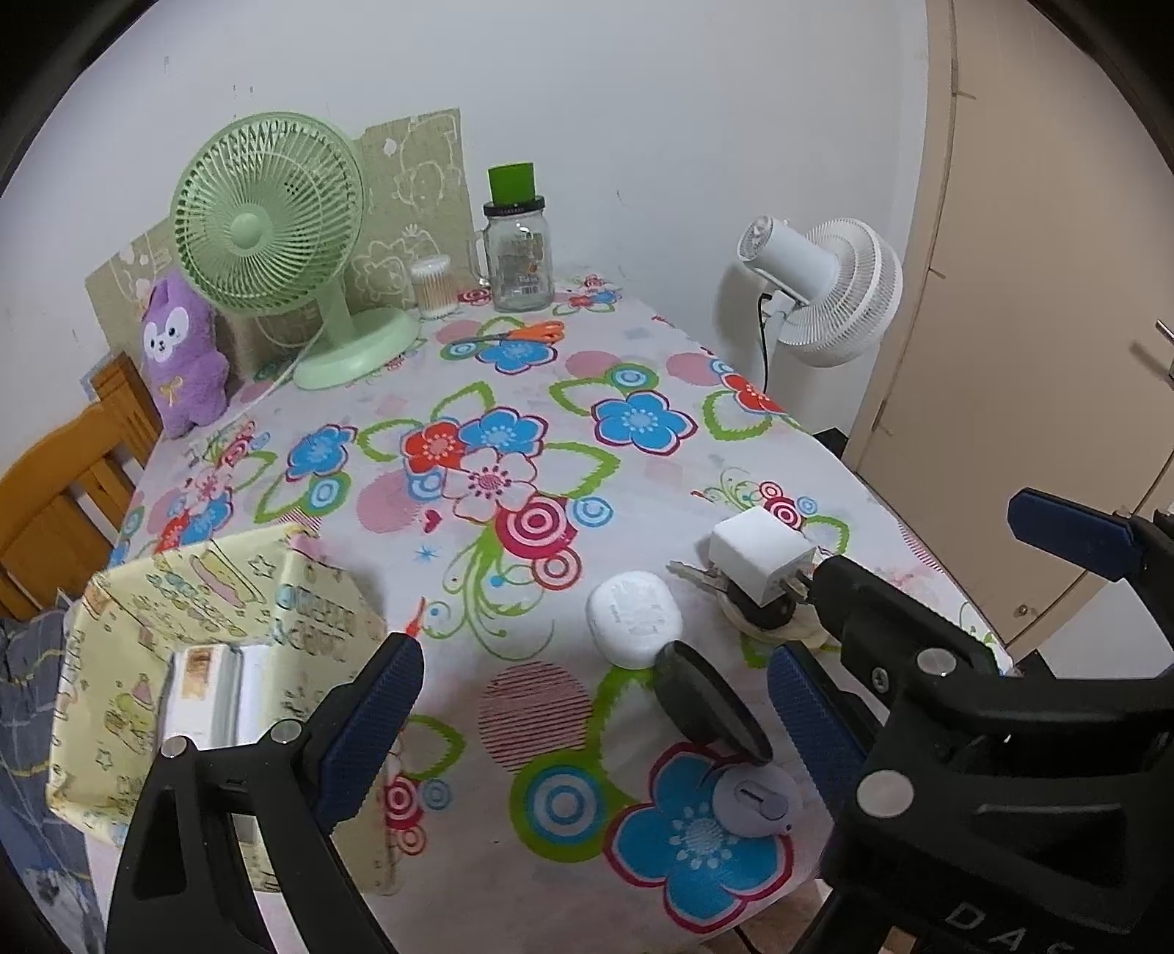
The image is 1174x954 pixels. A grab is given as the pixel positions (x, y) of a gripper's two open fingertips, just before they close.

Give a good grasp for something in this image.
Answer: [[567, 648], [707, 635]]

